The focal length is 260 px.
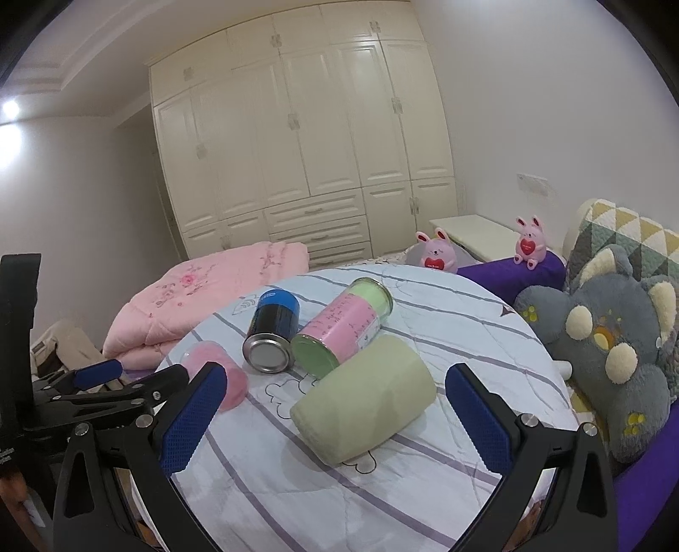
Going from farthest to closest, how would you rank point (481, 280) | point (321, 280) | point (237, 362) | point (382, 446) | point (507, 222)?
point (507, 222)
point (481, 280)
point (321, 280)
point (237, 362)
point (382, 446)

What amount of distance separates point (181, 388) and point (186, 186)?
221.9cm

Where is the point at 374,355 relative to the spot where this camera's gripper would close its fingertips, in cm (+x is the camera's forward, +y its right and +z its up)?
(6.8, 3.0, -1.3)

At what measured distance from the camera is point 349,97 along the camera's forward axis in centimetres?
155.5

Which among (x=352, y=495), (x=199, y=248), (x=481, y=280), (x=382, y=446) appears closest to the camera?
(x=352, y=495)

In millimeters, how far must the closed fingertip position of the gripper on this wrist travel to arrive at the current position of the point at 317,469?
122

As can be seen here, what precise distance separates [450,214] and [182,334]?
6.749 ft

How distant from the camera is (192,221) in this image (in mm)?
1940

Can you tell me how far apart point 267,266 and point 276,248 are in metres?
0.281

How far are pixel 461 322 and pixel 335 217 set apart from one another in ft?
5.848

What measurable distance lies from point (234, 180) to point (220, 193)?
0.526 ft

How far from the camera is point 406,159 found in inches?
69.93

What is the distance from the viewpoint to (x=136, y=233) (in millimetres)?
2406

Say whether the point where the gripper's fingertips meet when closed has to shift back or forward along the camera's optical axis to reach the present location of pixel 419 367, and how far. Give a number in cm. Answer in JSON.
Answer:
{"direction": "forward", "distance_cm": 5.3}

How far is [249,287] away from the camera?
40.91 inches

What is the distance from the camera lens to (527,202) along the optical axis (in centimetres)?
104.4

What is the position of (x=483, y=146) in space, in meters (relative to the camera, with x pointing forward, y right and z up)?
(1.274, 0.949, 0.916)

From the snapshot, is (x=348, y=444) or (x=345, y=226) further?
(x=345, y=226)

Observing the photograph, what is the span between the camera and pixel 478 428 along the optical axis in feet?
0.243

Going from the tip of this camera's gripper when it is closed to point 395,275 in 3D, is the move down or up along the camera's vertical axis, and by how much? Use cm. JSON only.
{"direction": "up", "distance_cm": 6.5}

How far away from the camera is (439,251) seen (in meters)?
0.656

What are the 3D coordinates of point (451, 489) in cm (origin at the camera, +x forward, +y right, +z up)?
(13.7, 8.6, -14.6)

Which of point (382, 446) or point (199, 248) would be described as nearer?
point (382, 446)

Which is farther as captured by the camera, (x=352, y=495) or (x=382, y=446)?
(x=382, y=446)

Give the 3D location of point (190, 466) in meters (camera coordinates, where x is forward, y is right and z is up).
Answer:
(0.183, -0.140, -0.170)

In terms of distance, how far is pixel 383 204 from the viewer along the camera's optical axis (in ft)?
6.358

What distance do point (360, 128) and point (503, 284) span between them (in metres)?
1.597
